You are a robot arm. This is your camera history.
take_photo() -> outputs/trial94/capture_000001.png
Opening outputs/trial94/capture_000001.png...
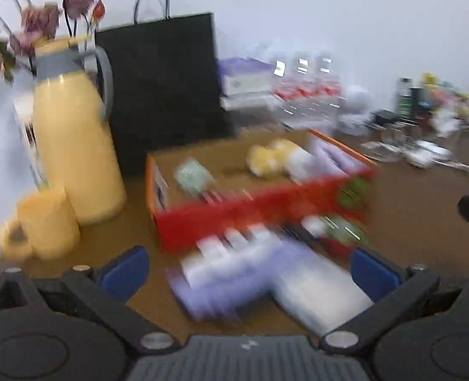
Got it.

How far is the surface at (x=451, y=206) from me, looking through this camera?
Looks like 0.437 m.
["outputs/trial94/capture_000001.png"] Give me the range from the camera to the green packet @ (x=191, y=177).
Approximately 0.555 m.
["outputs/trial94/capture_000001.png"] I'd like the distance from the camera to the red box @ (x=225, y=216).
The camera is 0.409 m from the red box @ (x=225, y=216).
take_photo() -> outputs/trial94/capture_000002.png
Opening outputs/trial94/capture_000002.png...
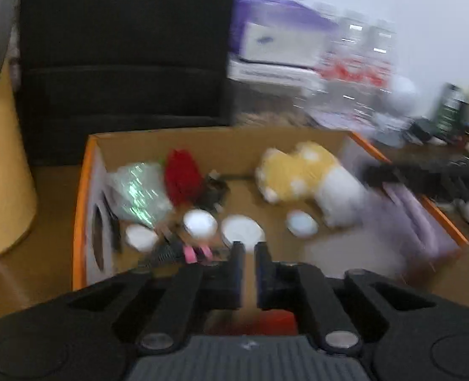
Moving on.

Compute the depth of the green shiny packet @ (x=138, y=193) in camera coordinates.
I'd estimate 0.281 m.
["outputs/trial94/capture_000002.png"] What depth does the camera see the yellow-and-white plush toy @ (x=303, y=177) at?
That's 0.345 m.
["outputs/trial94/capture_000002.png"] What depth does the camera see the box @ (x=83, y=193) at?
Somewhere near 0.232 m.
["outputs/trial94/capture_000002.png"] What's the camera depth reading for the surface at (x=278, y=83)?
Somewhere near 0.330 m.
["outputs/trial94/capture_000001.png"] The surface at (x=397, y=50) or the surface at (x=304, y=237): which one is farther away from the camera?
I think the surface at (x=397, y=50).
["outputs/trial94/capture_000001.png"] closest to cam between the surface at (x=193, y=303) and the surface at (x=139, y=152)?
The surface at (x=193, y=303) sits closer.
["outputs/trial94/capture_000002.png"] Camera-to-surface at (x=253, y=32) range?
The camera is 0.287 m from the surface at (x=253, y=32).
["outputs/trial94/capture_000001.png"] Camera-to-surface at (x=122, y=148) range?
The depth is 0.639 m.
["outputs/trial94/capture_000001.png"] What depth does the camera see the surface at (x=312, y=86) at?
The surface at (x=312, y=86) sits about 0.733 m away.
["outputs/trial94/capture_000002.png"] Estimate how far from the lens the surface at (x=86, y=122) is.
Looks like 0.348 m.
